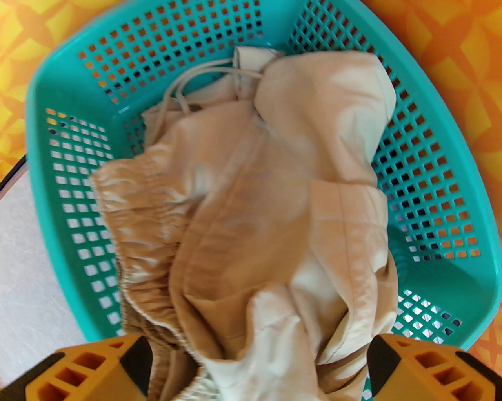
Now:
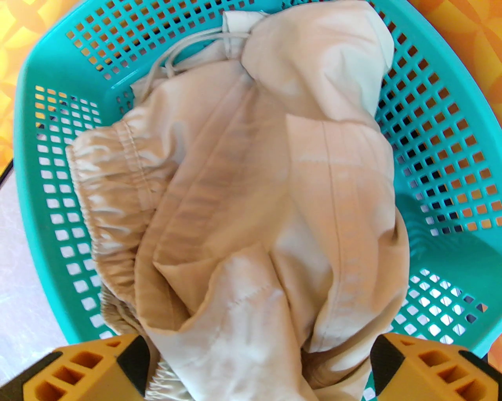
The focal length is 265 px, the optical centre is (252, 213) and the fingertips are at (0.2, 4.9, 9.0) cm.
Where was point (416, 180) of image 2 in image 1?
[403, 215]
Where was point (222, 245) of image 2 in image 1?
[240, 277]
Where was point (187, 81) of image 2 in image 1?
[204, 121]
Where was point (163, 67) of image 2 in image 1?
[175, 98]
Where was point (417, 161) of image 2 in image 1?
[405, 199]
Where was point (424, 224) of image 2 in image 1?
[407, 251]
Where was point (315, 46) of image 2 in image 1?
[330, 106]
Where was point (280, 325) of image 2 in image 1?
[298, 346]
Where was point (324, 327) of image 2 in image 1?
[335, 348]
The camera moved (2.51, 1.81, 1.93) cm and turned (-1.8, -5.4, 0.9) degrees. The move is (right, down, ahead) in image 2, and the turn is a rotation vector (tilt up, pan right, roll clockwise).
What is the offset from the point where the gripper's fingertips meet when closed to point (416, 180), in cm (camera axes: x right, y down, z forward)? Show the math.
In image 1: (403, 215)
Lens distortion: too large to triangulate
Depth by eye ≈ 17.2 cm
Right of the camera ≈ 12.6 cm
Down from the camera ≈ -2.6 cm
Offset = (right, down, depth) − fingertips = (12.6, -2.6, 17.2) − (0.2, 4.9, 9.0) = (12.4, -7.5, 8.2) cm
Between the fingers? no
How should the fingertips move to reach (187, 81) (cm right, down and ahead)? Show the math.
In image 1: (204, 121)
Lens distortion: too large to triangulate
Depth by eye ≈ 14.8 cm
Right of the camera ≈ -4.2 cm
Down from the camera ≈ -8.4 cm
Offset = (right, down, depth) − fingertips = (-4.2, -8.4, 14.8) − (0.2, 4.9, 9.0) = (-4.4, -13.3, 5.8) cm
Between the fingers? no
